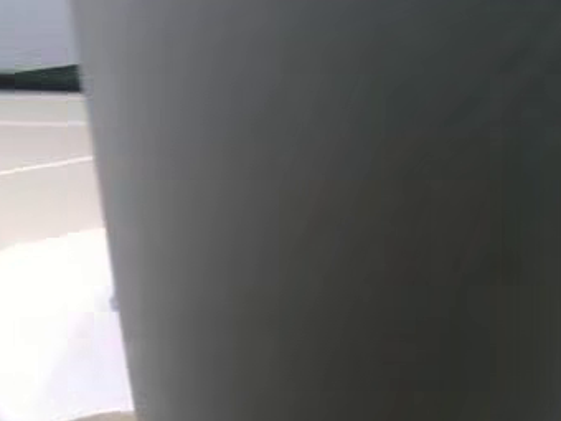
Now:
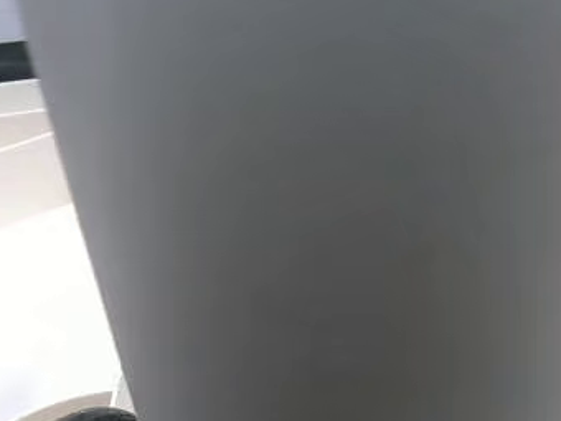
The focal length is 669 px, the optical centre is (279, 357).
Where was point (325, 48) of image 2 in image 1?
out of view
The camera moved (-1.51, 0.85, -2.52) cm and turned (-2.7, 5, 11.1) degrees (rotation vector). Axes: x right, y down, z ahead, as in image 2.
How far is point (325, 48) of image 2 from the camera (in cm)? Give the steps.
Match in image 1: out of view, so can't triangulate
Depth ~ 3.6 cm
